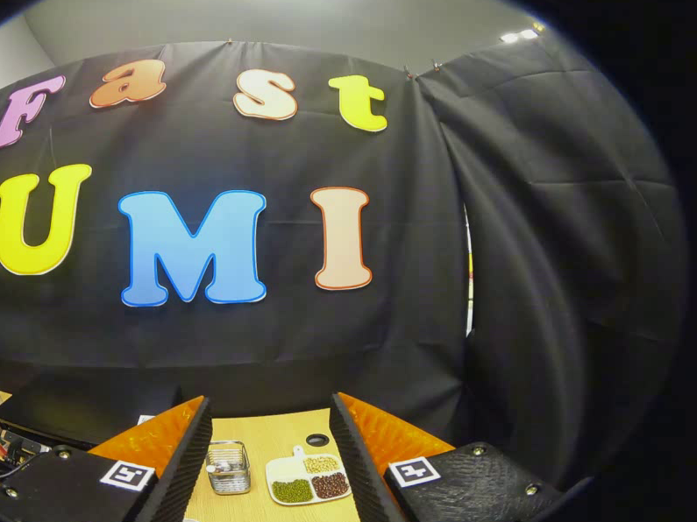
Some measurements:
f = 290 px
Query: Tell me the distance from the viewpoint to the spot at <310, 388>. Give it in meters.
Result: 0.655 meters, roughly.
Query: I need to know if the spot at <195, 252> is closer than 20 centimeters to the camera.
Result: no
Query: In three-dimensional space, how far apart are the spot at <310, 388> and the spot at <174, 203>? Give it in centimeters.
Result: Around 62.4 centimeters, point to point.
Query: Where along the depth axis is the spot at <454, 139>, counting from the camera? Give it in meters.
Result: Around 0.783 meters.
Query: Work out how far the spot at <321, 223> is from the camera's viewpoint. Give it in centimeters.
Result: It's 68.2 centimeters away.
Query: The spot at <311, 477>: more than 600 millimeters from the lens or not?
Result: no
